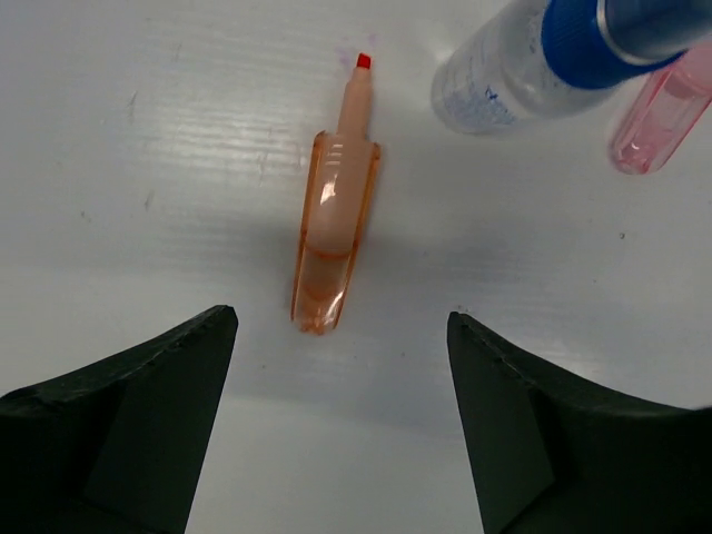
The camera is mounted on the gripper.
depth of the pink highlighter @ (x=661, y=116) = 174 millimeters.
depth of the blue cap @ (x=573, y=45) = 82 millimeters.
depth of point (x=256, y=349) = 198 millimeters.
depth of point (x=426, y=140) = 179 millimeters.
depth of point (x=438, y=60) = 171 millimeters.
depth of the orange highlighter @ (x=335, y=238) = 177 millimeters.
